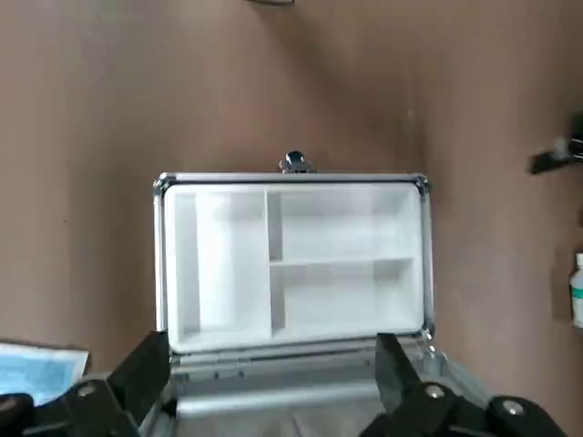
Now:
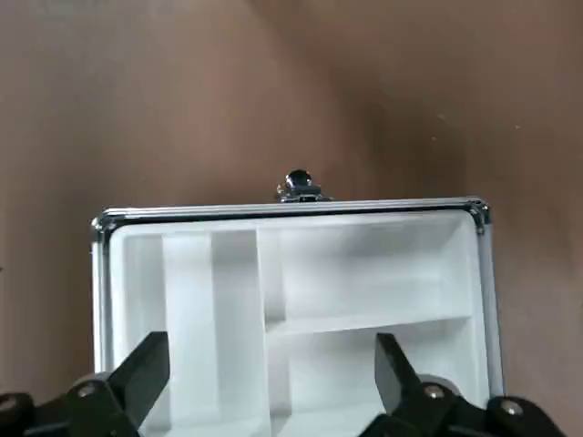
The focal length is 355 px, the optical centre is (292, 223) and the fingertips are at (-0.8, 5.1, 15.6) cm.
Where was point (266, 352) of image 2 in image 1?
[270, 281]
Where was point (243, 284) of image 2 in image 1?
[253, 232]
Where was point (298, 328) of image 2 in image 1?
[292, 263]
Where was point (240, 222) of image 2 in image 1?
[253, 186]
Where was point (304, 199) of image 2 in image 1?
[298, 172]
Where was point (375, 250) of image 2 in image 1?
[348, 209]
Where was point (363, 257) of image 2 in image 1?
[340, 213]
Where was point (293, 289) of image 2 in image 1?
[289, 236]
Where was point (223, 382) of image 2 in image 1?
[238, 301]
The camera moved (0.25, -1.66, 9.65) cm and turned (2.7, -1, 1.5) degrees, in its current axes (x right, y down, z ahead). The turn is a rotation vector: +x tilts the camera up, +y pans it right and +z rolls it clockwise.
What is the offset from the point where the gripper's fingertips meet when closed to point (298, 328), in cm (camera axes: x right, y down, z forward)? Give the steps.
In image 1: (292, 263)
Lens distortion: small
Without the rotation = (292, 263) rotated by (-2.7, 1, -1.5) degrees = (299, 280)
Parallax in y = 280 - 328 = -48 px
Pixels from centre = 280 - 223 = 57 px
Depth = (focal length * move down - pixels from centre * move ahead) / parallax = (355 * (-1.66) - 57 * 9.65) / (-48) = (-589.3 - 550.05) / (-48) = -1139.35 / (-48) = 23.7 cm
Right of the camera = (x - centre x) * depth / focal length = (298 - 292) * 23.7 / 355 = 0.4 cm
Down from the camera = (y - centre y) * depth / focal length = (328 - 223) * 23.7 / 355 = 7.0 cm
From the fingertips = (right, down, depth) - fingertips = (0.4, 7.0, 23.7) - (-0.8, 5.1, 15.6) = (1.2, 1.9, 8.1) cm
Between the fingers? no
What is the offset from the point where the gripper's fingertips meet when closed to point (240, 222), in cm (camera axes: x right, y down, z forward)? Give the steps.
In image 1: (253, 186)
Lens distortion: small
Without the rotation = (253, 186) rotated by (-2.7, 1, -1.5) degrees = (259, 204)
Parallax in x = 259 - 240 = 19 px
Pixels from centre = 259 - 292 = -33 px
Depth = (focal length * move right - pixels from centre * move ahead) / parallax = (355 * 0.25 - (-33) * 9.65) / 19 = (88.75 - (-318.45)) / 19 = 407.2 / 19 = 21.4 cm
Right of the camera = (x - centre x) * depth / focal length = (240 - 292) * 21.4 / 355 = -3.1 cm
Down from the camera = (y - centre y) * depth / focal length = (222 - 223) * 21.4 / 355 = -0.1 cm
From the fingertips = (right, down, depth) - fingertips = (-3.1, -0.1, 21.4) - (-0.8, 5.1, 15.6) = (-2.3, -5.2, 5.8) cm
Between the fingers? no
